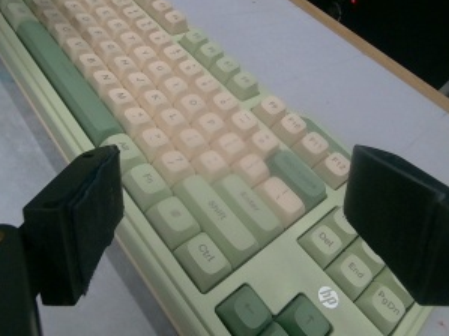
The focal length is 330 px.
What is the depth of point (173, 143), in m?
0.19
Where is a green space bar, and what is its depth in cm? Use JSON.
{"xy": [92, 114], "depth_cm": 18.2}
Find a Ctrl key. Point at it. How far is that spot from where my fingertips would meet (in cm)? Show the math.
Where the fingertips would meet: pixel (233, 174), depth ~ 11.2 cm
Ctrl key: pixel (200, 257), depth ~ 14.4 cm
Forward = object depth - fingertip depth = 14.4 - 11.2 = 3.2 cm
Right of the fingertips ~ -1.2 cm
Down from the fingertips ~ 3.8 cm
Total distance = sqrt(forward**2 + right**2 + down**2) = sqrt(3.2**2 + (-1.2)**2 + 3.8**2) = 5.1 cm
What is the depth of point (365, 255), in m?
0.16
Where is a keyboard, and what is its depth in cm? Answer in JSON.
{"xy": [254, 260], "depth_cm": 15.5}
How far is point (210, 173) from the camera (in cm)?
17.6
